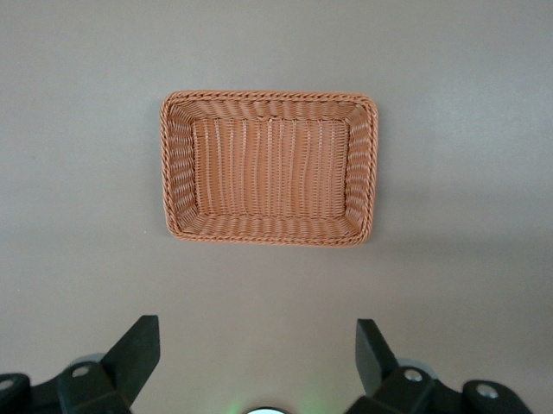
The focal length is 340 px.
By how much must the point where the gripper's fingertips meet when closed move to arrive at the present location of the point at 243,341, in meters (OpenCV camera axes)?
(-0.061, 0.197, 0.499)

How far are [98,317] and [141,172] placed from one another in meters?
0.31

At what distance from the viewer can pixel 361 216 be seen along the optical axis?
55.7 centimetres

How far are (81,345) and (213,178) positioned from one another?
0.45 m

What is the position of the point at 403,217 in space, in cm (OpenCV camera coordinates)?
(22.4, 1.3, 60.4)

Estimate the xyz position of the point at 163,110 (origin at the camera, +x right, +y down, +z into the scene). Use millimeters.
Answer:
(-185, -160, 533)

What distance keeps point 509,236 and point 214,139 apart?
558 mm

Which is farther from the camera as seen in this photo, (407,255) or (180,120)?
(407,255)

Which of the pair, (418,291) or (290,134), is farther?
(418,291)

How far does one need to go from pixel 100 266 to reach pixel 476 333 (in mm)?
738

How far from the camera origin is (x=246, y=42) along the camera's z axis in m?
0.57

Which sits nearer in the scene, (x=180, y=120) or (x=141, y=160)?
(x=180, y=120)

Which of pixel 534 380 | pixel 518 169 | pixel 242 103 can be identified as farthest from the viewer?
pixel 534 380

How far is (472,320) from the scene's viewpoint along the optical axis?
0.63 m

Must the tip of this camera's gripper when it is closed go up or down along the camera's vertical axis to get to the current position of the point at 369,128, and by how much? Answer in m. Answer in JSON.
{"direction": "up", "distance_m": 0.192}

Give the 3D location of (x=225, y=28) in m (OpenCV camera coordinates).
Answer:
(-0.090, -0.309, 0.565)

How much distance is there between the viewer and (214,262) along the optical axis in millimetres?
638

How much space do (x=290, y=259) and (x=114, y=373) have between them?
521 millimetres

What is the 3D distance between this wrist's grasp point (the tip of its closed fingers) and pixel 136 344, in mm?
58

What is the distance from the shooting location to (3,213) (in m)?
0.64

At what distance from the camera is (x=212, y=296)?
650 millimetres

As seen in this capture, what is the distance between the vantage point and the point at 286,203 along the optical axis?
0.61 m

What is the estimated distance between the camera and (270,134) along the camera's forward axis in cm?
58.7

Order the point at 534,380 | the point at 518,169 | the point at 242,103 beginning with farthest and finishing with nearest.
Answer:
the point at 534,380, the point at 518,169, the point at 242,103

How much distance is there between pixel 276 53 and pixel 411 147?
11.13 inches

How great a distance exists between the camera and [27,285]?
66.6cm

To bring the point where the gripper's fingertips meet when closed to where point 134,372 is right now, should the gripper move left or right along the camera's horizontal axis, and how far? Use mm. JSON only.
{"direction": "left", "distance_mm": 45}
